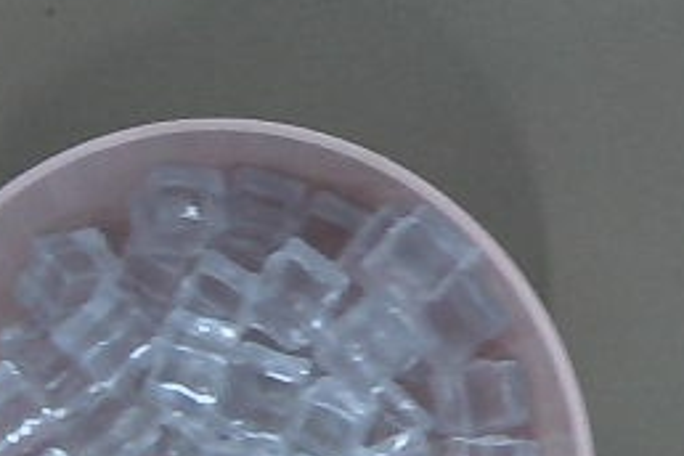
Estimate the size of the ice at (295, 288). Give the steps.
True span ≈ 2.9 cm
Edges: (266, 334), (320, 252)
Span in pixels = sqrt((320 - 266)^2 + (334 - 252)^2) = 98 px
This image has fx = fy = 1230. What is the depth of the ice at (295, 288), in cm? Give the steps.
Depth = focal length * true span / span in pixels = 1230 * 2.9 / 98 = 36.4 cm
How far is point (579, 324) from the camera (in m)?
0.415
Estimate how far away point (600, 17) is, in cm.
42.1
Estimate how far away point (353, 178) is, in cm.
34.8
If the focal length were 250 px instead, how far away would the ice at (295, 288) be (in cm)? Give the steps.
Depth = focal length * true span / span in pixels = 250 * 2.9 / 98 = 7.4 cm
